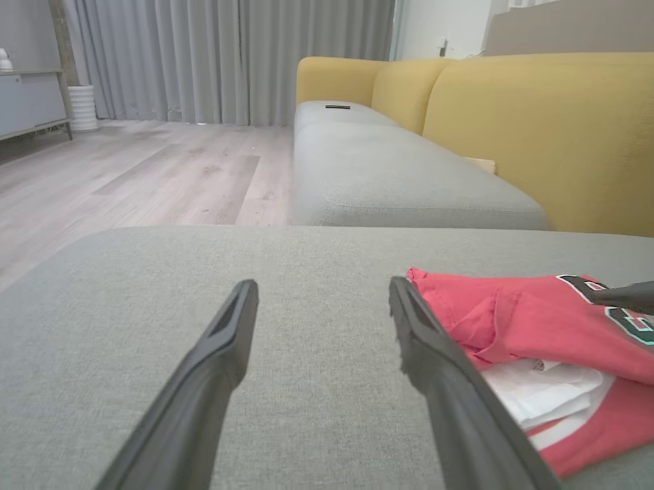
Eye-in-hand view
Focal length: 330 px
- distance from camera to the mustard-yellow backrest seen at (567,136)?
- about 30.7 inches
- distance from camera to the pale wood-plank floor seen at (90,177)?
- about 70.0 inches
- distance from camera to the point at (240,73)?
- about 134.9 inches
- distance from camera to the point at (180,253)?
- about 15.7 inches
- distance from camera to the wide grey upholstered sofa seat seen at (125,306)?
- about 11.9 inches
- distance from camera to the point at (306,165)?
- about 39.9 inches
